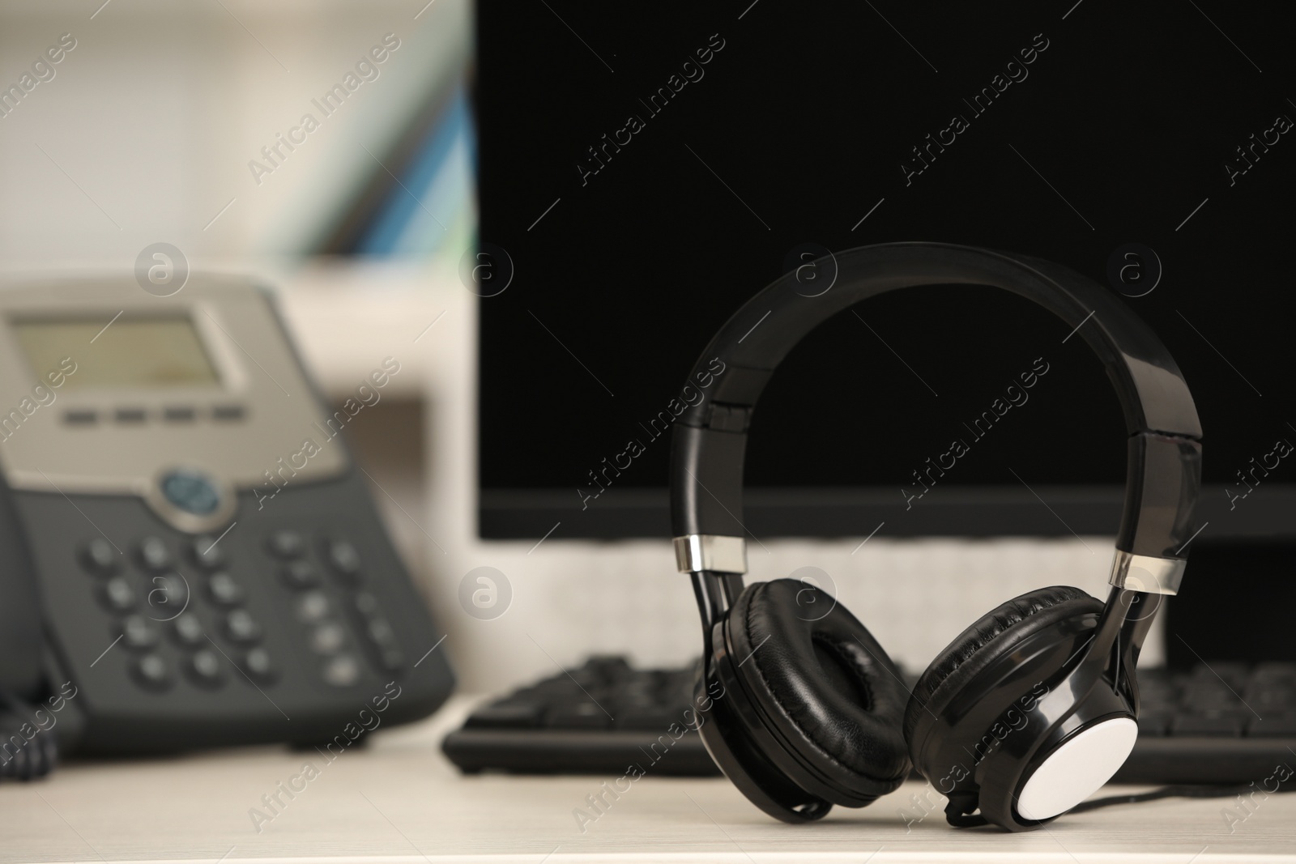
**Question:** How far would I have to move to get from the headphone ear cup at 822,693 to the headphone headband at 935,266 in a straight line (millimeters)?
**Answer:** 133 millimeters.

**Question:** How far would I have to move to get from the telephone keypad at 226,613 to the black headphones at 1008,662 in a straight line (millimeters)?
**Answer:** 356 millimeters.

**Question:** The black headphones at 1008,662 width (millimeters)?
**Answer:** 167 millimeters.

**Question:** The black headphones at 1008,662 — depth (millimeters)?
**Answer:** 502 millimeters.

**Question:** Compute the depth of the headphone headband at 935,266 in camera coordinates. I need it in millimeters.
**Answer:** 527 millimeters.

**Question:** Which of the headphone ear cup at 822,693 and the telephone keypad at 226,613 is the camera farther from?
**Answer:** The telephone keypad.

